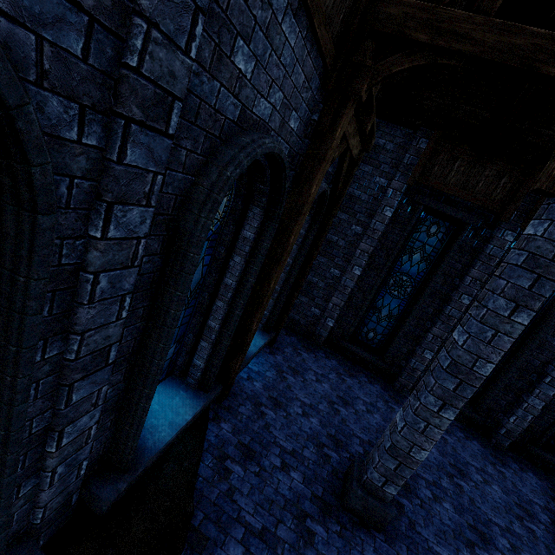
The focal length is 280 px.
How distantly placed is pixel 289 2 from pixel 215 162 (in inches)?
60.3

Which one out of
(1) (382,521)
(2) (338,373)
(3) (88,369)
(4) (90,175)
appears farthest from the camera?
(2) (338,373)

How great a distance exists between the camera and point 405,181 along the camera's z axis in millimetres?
7824

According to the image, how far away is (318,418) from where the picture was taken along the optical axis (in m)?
6.38

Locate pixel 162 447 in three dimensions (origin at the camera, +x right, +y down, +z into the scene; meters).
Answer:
(-1.57, 2.32, 3.80)

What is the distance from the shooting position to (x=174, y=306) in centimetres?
260

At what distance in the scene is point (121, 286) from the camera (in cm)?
212

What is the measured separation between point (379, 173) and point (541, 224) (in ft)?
17.4

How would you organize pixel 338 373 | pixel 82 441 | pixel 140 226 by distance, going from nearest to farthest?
pixel 140 226, pixel 82 441, pixel 338 373

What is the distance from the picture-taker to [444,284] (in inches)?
321

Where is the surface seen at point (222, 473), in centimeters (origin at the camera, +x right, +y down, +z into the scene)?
(-87, 311, 439)

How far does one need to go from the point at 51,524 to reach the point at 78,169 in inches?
139

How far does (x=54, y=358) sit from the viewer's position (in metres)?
1.96

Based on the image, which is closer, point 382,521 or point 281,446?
point 382,521

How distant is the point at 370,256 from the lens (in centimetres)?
872

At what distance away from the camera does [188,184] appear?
235cm

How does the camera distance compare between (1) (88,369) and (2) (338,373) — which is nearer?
(1) (88,369)

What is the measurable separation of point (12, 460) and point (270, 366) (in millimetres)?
6059

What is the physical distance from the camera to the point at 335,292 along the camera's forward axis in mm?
9016

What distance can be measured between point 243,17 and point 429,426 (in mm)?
5150

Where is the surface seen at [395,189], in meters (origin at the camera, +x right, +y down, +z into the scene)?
(3.36, -2.52, 7.94)

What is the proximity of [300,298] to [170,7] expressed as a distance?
332 inches

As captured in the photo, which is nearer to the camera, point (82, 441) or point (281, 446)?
point (82, 441)
